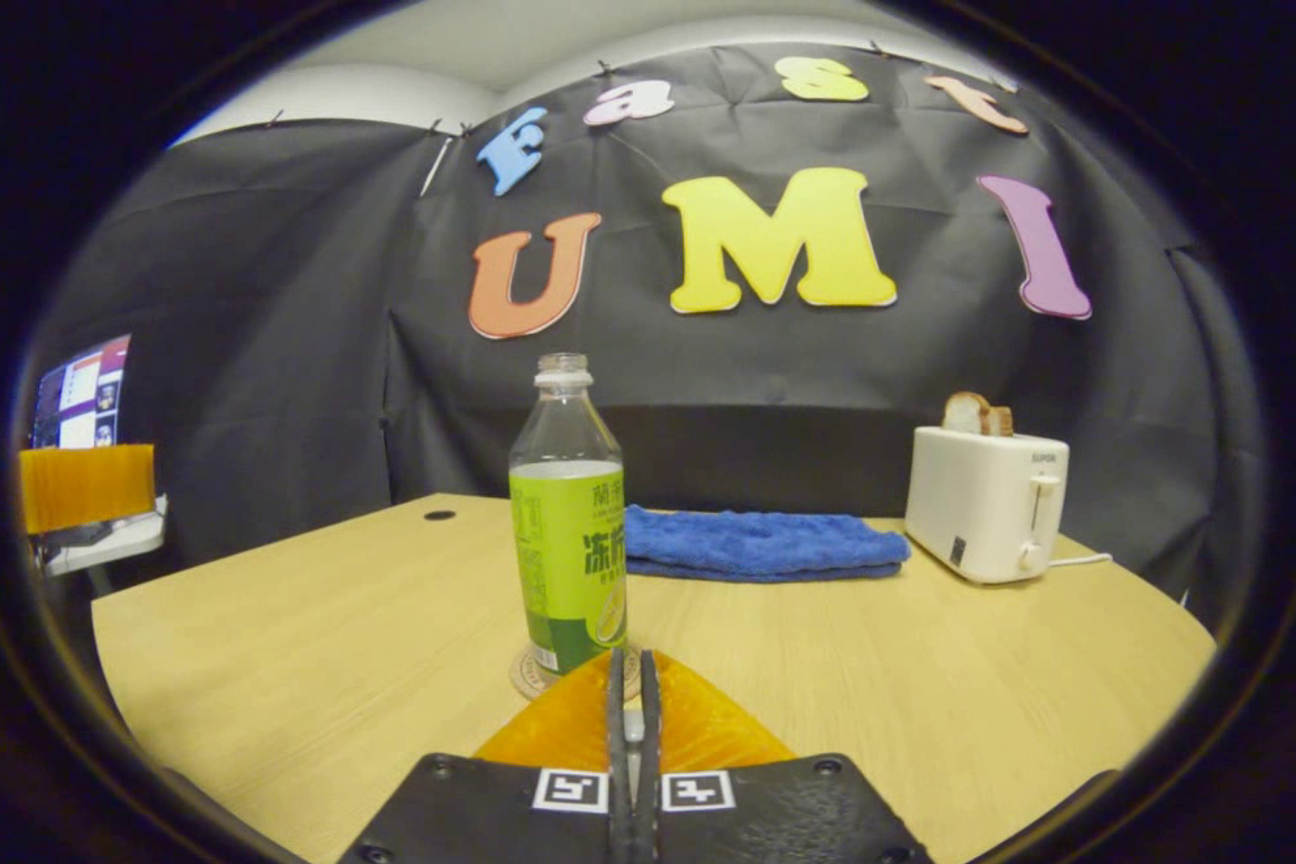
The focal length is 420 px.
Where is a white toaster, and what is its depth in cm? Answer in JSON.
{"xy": [989, 480], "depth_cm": 28.8}
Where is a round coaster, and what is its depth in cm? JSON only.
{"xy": [531, 680], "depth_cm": 22.7}
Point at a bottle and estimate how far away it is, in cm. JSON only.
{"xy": [565, 452], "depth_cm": 19.9}
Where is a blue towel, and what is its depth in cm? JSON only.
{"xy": [734, 546], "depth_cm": 44.4}
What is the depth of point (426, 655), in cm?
25.2
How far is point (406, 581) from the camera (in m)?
0.389
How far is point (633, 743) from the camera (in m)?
0.084
